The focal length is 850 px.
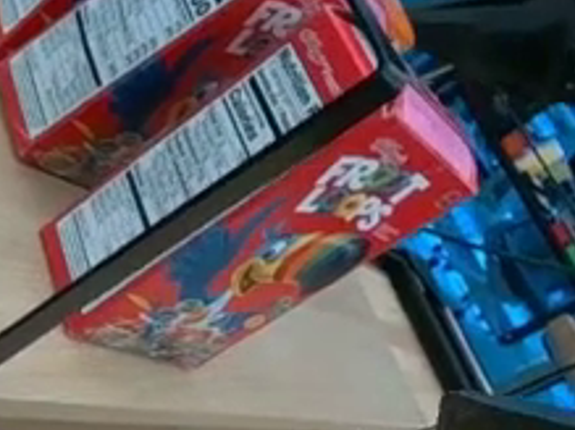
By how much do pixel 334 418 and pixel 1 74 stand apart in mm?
218

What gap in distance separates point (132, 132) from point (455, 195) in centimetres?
10.5

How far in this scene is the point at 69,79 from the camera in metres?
0.274

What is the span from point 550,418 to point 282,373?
0.289m

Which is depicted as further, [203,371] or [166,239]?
[203,371]

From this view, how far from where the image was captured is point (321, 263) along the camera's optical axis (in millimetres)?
275

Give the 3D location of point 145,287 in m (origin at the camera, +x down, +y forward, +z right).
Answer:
(0.021, 0.249, -0.042)

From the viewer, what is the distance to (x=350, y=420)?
1.357 ft

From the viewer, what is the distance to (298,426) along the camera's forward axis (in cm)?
37.2

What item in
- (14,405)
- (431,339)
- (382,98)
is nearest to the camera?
(382,98)

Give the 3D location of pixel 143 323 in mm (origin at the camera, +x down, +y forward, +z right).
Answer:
(34, 264, -46)

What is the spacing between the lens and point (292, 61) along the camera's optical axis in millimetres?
238

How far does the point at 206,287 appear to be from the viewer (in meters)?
0.260

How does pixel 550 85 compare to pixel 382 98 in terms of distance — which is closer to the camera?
pixel 382 98

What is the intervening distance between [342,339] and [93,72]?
0.781ft

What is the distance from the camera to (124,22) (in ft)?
0.882

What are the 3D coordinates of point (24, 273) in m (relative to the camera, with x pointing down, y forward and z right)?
(0.018, 0.249, -0.079)

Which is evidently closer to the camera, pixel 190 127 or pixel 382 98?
pixel 382 98

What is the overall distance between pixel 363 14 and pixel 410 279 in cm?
64.3

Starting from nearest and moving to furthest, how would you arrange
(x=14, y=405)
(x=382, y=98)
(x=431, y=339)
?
(x=382, y=98)
(x=14, y=405)
(x=431, y=339)

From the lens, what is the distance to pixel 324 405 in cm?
39.4

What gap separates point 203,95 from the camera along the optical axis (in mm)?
281

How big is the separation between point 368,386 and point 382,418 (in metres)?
0.018
